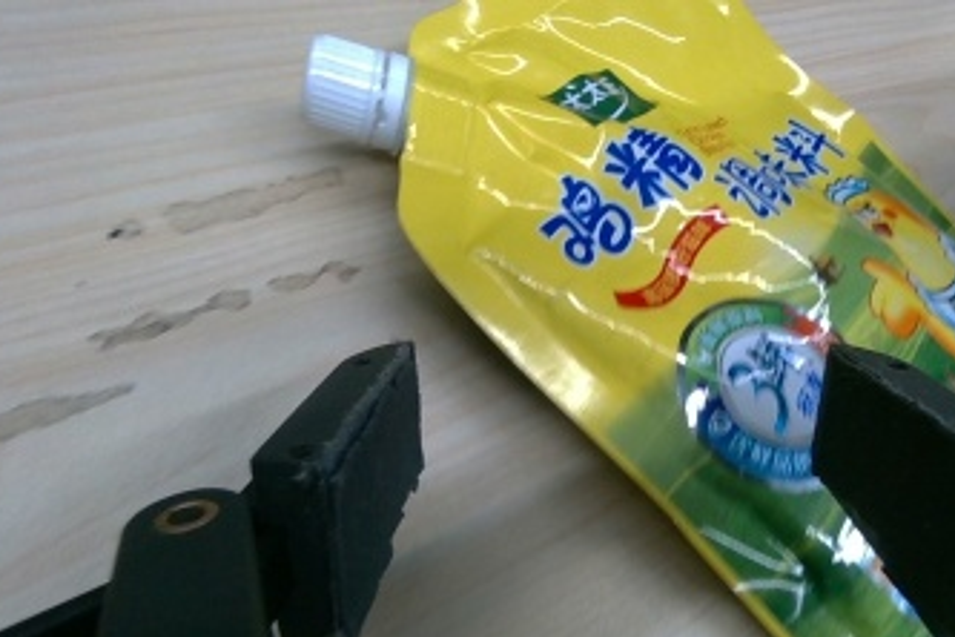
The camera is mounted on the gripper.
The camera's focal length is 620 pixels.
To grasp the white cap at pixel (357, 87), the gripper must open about 2.1 cm.
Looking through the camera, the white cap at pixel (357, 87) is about 13.5 cm away.
